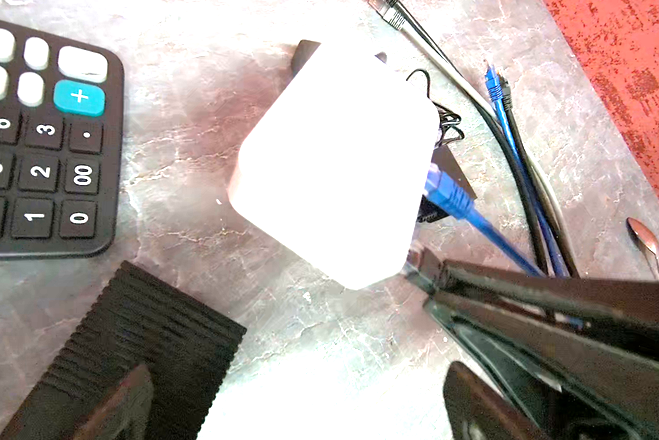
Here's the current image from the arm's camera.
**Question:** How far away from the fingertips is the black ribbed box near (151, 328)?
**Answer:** Approximately 76 mm.

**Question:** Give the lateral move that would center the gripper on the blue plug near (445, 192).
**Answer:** Right by 74 mm.

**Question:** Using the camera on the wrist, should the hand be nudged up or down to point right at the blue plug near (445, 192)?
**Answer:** Up.

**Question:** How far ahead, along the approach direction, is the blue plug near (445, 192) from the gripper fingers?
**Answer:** Approximately 71 mm.

